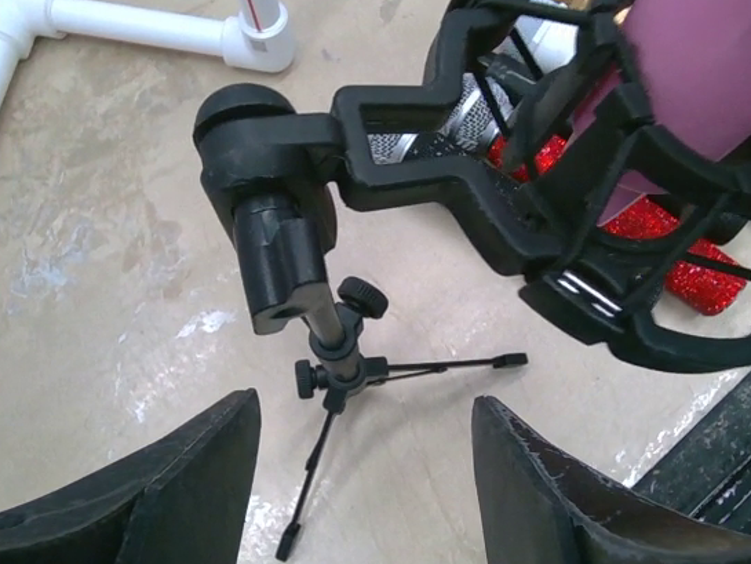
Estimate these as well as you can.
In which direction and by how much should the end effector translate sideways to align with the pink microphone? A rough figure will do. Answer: Right 5 centimeters.
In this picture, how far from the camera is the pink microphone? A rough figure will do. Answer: ~8 centimeters.
